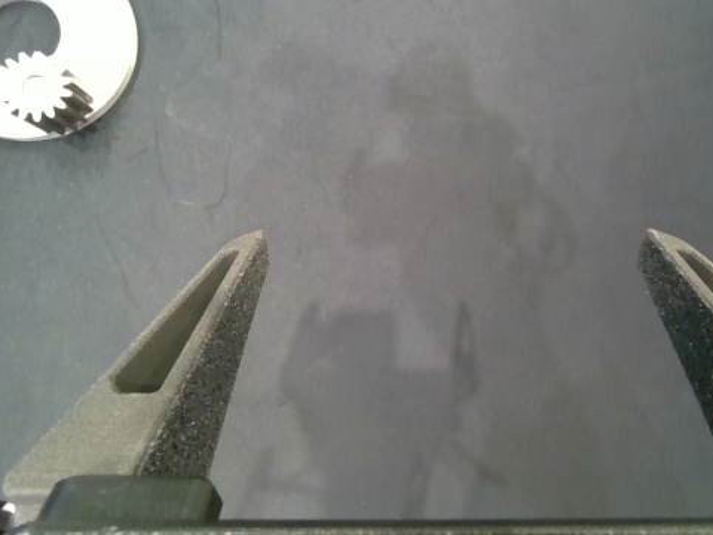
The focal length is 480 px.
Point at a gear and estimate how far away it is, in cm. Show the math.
Pixel: (51, 103)
Opposite edges: (27, 121), (60, 68)
Apparent size = √((60 − 27)² + (121 − 68)²) = 62 px
Physical size ≈ 3.8 cm
Distance = focal length × physical size ÷ apparent size = 480 × 3.8 ÷ 62 = 29.4 cm
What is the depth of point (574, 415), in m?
0.346
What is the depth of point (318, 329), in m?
0.328
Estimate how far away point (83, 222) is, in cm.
31.4
